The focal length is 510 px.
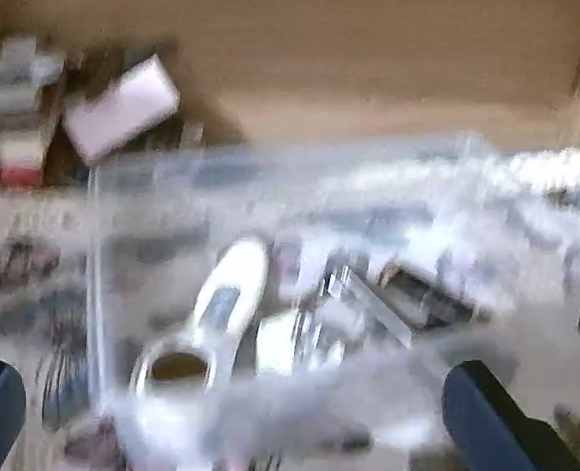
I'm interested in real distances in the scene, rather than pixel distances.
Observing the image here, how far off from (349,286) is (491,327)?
0.12 metres

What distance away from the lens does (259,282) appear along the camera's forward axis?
294mm

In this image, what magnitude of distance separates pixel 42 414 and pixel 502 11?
48.8cm

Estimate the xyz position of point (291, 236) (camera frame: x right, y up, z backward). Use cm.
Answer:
(0.1, -0.1, -35.9)

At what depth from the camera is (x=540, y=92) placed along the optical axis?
19.49 inches

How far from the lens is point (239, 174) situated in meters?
0.32

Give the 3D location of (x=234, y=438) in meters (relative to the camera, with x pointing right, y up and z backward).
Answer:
(-0.022, -0.085, -0.202)

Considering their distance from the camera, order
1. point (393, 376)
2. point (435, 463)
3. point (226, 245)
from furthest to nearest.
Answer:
point (226, 245), point (435, 463), point (393, 376)

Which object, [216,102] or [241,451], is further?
[216,102]

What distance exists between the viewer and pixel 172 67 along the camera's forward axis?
37.8cm

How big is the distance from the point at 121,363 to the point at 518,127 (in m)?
0.47

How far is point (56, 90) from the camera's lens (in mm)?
279

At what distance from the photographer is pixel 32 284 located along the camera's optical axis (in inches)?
11.13

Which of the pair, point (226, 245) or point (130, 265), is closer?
point (130, 265)

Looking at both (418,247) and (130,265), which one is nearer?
(130,265)

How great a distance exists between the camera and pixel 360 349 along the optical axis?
11.17 inches

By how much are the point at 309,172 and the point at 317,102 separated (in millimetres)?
119

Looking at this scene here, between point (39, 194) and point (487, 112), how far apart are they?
425mm

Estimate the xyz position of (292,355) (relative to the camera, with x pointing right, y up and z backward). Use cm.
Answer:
(0.2, -5.7, -23.8)

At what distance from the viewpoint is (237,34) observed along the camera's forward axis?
1.240 feet

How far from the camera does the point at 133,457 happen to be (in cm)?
19.5

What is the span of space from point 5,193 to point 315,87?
26.6 cm

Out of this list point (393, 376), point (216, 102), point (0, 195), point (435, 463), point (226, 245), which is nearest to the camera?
point (393, 376)
